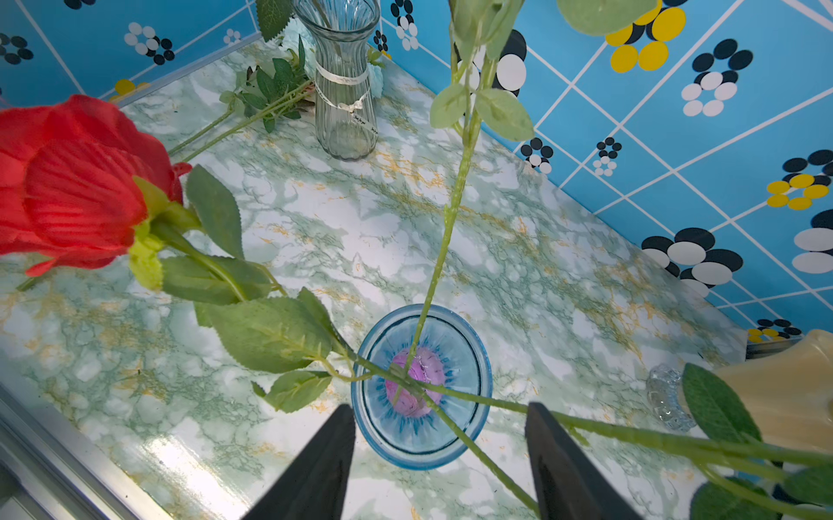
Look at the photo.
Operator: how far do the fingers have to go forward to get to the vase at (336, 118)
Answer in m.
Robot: Around 0.410 metres forward.
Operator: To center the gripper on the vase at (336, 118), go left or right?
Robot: Going by the photo, left.
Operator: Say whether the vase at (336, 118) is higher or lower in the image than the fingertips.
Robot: In the image, the vase at (336, 118) appears higher than the fingertips.
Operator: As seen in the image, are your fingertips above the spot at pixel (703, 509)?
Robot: Yes.
